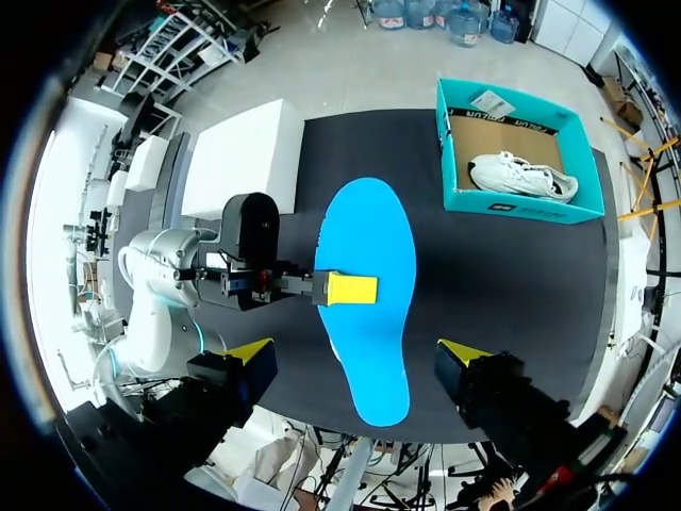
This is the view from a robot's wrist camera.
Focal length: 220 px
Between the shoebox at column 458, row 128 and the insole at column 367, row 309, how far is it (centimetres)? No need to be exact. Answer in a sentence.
Taking depth into account, the insole and the shoebox are 56 cm apart.

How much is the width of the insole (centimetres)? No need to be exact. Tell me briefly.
The insole has a width of 8 cm.

